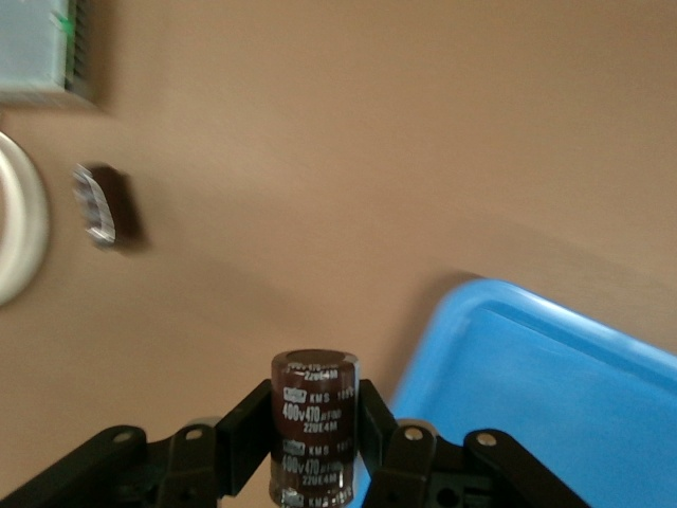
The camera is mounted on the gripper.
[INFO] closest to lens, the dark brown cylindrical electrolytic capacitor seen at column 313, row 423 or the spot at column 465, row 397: the dark brown cylindrical electrolytic capacitor seen at column 313, row 423
